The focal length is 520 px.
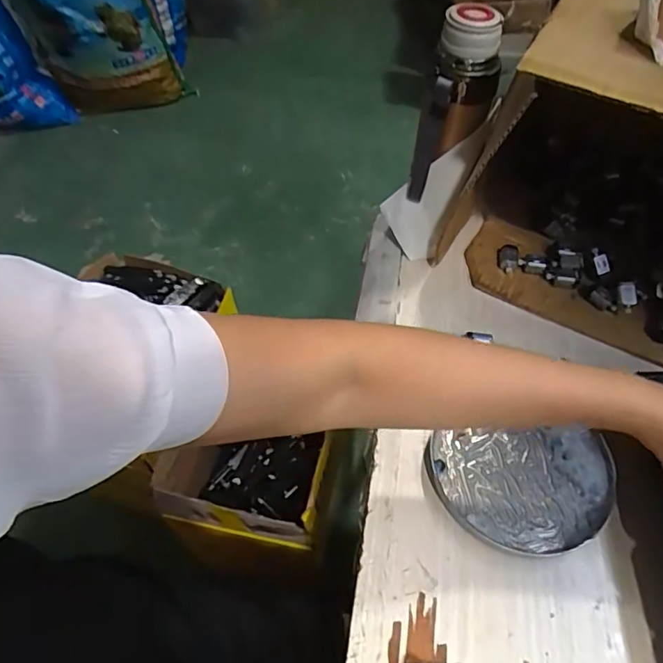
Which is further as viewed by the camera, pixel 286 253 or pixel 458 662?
pixel 286 253

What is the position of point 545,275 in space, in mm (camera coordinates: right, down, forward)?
(231, -61, 545)

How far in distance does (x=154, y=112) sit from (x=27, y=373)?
2.214 m

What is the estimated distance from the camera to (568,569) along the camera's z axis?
1.227 feet

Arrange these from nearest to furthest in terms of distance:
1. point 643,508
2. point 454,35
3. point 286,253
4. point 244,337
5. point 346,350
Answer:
point 244,337, point 346,350, point 643,508, point 454,35, point 286,253

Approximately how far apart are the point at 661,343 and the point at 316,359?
1.295 feet

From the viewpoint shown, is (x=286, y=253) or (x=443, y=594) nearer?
(x=443, y=594)

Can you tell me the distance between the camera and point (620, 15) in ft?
1.378

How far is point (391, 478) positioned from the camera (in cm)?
42.3

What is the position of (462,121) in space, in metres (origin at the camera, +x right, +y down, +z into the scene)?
(0.128, -0.205, 0.492)

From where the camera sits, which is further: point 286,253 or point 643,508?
point 286,253

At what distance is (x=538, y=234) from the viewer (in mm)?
581

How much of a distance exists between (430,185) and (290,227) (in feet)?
3.835

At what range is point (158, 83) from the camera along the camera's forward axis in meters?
1.960

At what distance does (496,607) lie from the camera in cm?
36.6

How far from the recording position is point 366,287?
574 millimetres

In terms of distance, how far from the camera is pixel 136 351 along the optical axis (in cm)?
21.3

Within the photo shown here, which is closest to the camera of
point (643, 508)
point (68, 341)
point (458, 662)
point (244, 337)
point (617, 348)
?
point (68, 341)

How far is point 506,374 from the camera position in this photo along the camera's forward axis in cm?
31.1

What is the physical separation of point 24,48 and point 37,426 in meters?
2.260

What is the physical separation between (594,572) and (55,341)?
37.9 cm

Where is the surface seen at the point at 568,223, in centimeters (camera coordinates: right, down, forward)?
(26.8, -12.2, 56.6)

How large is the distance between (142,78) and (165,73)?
0.095 meters
